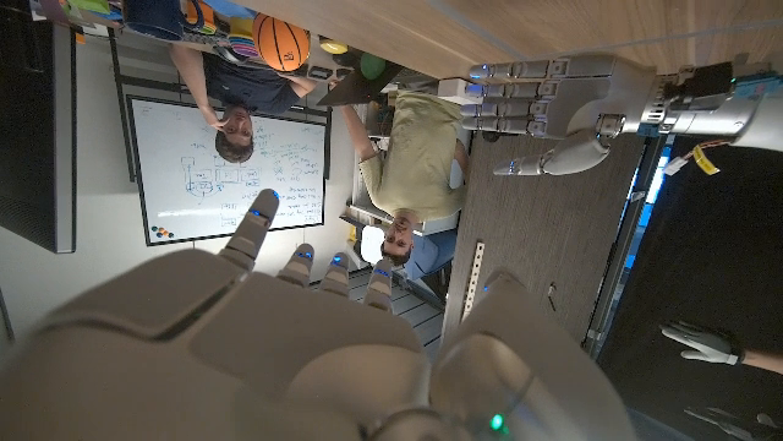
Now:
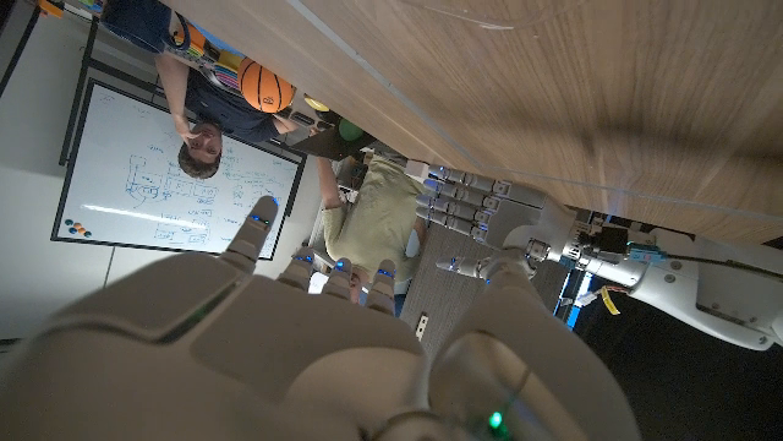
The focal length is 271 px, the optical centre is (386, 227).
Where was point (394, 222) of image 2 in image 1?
[433, 156]
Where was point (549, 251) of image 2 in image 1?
[625, 122]
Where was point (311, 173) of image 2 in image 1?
[340, 128]
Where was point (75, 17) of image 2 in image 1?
[95, 39]
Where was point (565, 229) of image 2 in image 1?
[644, 90]
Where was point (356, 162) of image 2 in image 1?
[380, 106]
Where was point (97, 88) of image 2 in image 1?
[135, 103]
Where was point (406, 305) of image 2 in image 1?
[460, 235]
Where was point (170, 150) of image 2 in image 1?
[210, 143]
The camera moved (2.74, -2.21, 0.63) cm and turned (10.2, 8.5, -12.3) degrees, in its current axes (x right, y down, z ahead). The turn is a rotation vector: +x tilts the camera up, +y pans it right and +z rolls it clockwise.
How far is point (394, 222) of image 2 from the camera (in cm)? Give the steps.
Match in image 1: (433, 156)
Lens distortion: small
Without the rotation = (433, 156) rotated by (-10.2, -8.5, 12.3) degrees = (400, 213)
Parallax in y = 213 - 222 = -9 px, too small to triangulate
Estimated depth ≈ 147.4 cm
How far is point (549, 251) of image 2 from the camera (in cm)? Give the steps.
Match in image 1: (625, 122)
Lens distortion: small, but non-square pixels can throw off triangulation
Estimated depth ≈ 33.4 cm
